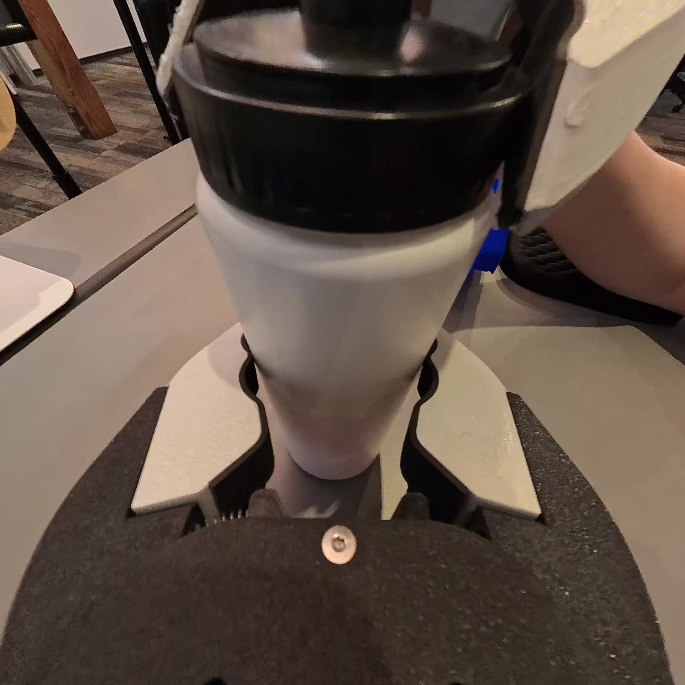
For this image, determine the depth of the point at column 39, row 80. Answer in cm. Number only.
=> 305.2
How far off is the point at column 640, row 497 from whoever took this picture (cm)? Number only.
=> 19.8
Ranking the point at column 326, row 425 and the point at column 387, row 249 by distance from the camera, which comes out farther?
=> point at column 326, row 425
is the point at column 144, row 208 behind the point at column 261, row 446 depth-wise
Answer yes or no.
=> yes
